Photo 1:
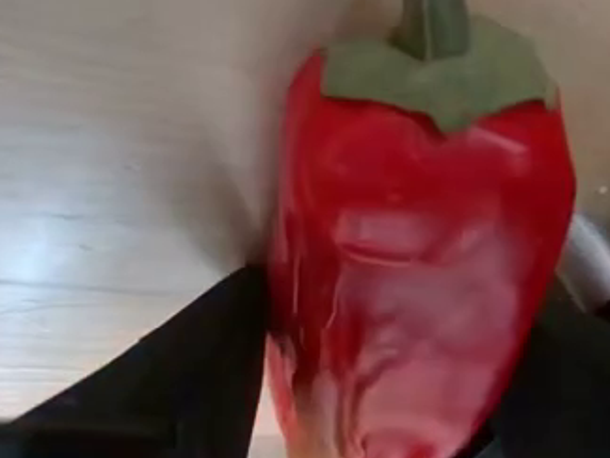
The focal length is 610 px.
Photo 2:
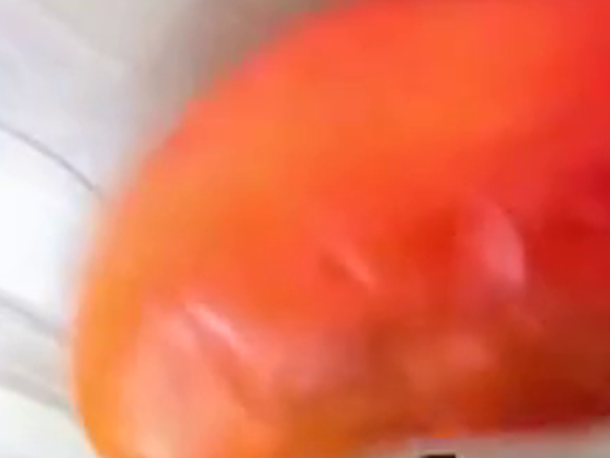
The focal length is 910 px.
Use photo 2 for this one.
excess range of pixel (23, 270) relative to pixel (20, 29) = 2.8 cm
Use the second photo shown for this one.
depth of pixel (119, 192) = 15.5 cm
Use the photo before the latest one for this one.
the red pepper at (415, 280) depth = 7.3 cm
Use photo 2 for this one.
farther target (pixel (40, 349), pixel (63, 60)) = Pixel (40, 349)
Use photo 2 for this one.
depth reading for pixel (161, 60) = 14.2 cm
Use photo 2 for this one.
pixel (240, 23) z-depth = 13.7 cm
